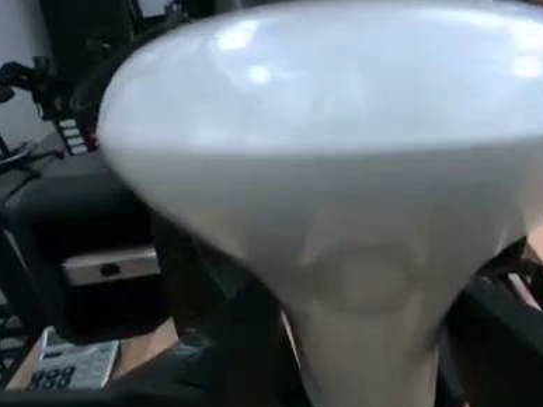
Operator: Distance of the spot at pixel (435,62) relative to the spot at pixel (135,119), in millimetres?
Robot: 46 millimetres
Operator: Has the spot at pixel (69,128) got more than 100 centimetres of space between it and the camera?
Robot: Yep
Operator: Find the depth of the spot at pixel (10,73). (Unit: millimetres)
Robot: 1905 millimetres
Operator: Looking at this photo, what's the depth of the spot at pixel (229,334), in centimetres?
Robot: 7.5 centimetres
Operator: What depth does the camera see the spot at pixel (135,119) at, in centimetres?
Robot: 7.4 centimetres
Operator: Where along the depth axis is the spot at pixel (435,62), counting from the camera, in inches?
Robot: 2.6 inches
